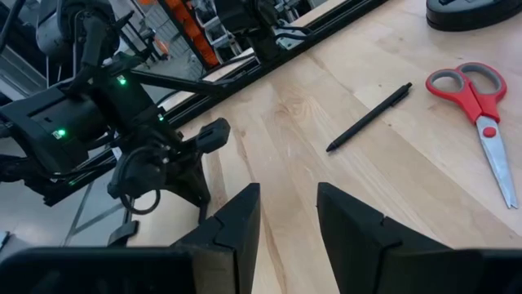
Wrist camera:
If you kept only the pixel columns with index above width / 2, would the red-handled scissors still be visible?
yes

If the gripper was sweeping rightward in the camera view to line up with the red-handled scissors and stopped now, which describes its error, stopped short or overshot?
stopped short

